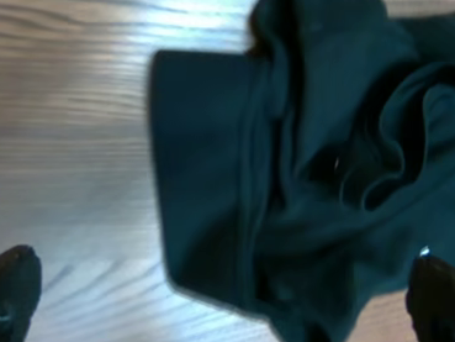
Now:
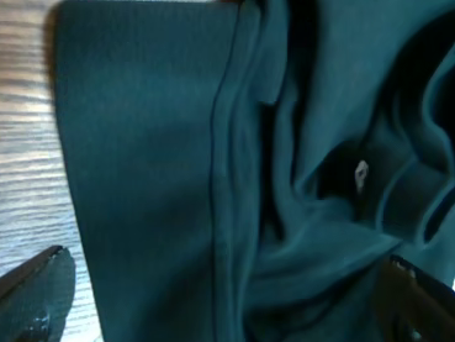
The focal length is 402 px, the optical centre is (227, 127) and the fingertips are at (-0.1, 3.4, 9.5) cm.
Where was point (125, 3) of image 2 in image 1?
[191, 53]
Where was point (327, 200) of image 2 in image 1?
[314, 183]
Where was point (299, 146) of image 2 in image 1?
[296, 145]
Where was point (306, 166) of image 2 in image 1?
[301, 159]
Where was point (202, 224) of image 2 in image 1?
[231, 192]
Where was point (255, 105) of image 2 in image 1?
[268, 118]
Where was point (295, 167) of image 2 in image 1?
[294, 159]
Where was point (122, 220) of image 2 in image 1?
[180, 185]
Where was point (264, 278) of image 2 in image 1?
[270, 233]
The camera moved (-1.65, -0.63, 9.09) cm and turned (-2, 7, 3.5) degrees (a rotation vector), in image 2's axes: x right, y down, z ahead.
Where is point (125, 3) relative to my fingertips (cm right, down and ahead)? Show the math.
Same point in image 1: (191, 53)
Lens distortion: small
With the camera's turn undone = (191, 53) rotated by (2, -7, -3.5) degrees = (135, 41)
Shift in y = 41 - 3 = 38 px
Pixels from centre = 41 - 127 = -86 px
Depth = (focal length * move down - pixels from centre * move ahead) / shift = (402 * (-0.63) - (-86) * 9.09) / 38 = (-253.26 - (-781.74)) / 38 = 528.48 / 38 = 13.9 cm
Right of the camera = (x - centre x) * depth / focal length = (125 - 227) * 13.9 / 402 = -3.5 cm
Down from the camera = (y - centre y) * depth / focal length = (3 - 127) * 13.9 / 402 = -4.3 cm
From the fingertips = (right, down, depth) - fingertips = (-3.5, -4.3, 13.9) - (-0.1, 3.4, 9.5) = (-3.4, -7.7, 4.4) cm
Between the fingers? no
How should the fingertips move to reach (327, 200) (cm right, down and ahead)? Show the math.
Same point in image 1: (314, 183)
Lens distortion: small
With the camera's turn undone = (314, 183) rotated by (2, -7, -3.5) degrees = (266, 164)
Shift in x = 266 - 327 = -61 px
Pixels from centre = 266 - 227 = 39 px
Depth = (focal length * move right - pixels from centre * move ahead) / shift = (402 * (-1.65) - 39 * 9.09) / (-61) = (-663.3 - 354.51) / (-61) = -1017.81 / (-61) = 16.7 cm
Right of the camera = (x - centre x) * depth / focal length = (327 - 227) * 16.7 / 402 = 4.2 cm
Down from the camera = (y - centre y) * depth / focal length = (200 - 127) * 16.7 / 402 = 3.0 cm
From the fingertips = (right, down, depth) - fingertips = (4.2, 3.0, 16.7) - (-0.1, 3.4, 9.5) = (4.3, -0.4, 7.2) cm
Between the fingers? no
